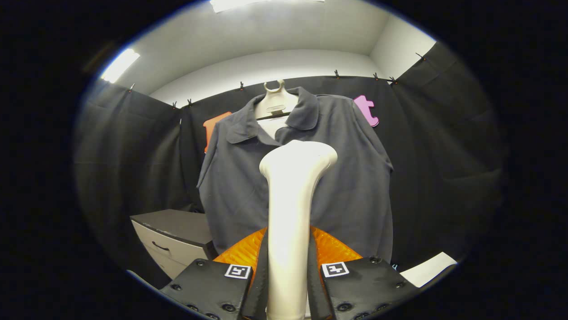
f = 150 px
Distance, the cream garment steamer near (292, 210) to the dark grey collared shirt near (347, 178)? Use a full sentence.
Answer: The direct distance between the cream garment steamer near (292, 210) and the dark grey collared shirt near (347, 178) works out to 22.3 centimetres.
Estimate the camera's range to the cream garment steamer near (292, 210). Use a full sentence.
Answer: The depth of the cream garment steamer near (292, 210) is 10.6 centimetres.
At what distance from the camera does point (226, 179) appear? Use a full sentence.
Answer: Along the camera's viewing axis, point (226, 179) is 34.2 centimetres out.
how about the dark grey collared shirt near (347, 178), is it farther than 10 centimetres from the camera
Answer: Yes
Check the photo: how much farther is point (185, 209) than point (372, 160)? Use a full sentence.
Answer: The camera's distance to point (185, 209) is greater than its distance to point (372, 160) by 76.6 centimetres.
